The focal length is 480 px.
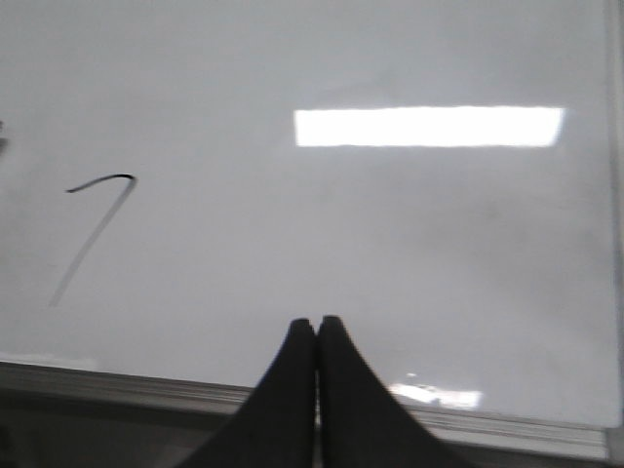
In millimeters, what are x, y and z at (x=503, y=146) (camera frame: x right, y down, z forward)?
(133, -55, 340)

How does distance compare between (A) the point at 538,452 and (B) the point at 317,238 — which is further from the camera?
(B) the point at 317,238

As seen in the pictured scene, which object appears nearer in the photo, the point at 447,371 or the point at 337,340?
the point at 337,340

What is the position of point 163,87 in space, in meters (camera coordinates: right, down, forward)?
(-0.126, -0.112, 0.395)

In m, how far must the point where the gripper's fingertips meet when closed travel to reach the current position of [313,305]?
0.208

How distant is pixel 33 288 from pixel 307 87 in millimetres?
254

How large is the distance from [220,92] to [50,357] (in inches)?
9.14

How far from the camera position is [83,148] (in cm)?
38.6

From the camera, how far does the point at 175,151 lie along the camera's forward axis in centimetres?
37.5

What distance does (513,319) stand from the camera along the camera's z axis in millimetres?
304

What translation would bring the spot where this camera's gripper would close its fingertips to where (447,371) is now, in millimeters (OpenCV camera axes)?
(81, 61, 182)

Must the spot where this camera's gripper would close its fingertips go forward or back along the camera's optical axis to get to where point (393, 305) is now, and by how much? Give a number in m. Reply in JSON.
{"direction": "forward", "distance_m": 0.200}

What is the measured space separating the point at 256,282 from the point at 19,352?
173 millimetres

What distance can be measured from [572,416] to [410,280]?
120 mm

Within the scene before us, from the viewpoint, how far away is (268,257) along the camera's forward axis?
1.112 feet

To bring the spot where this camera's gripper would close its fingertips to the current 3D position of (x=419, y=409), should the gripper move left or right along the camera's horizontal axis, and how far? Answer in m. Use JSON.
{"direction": "right", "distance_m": 0.063}

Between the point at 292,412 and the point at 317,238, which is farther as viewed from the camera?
the point at 317,238

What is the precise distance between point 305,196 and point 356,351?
26.0cm

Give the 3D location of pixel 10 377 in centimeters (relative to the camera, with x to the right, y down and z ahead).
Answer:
(-20.9, 10.5, 32.9)

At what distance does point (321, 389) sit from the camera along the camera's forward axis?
0.089 m

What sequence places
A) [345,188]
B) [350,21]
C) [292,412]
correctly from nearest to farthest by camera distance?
[292,412] → [345,188] → [350,21]

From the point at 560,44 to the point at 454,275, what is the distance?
0.193 m

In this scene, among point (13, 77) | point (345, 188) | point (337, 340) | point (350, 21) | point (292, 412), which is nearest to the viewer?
point (292, 412)

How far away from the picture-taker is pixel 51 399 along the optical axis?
0.320 meters

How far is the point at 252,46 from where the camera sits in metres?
0.397

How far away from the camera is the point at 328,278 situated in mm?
329

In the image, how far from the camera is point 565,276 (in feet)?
1.008
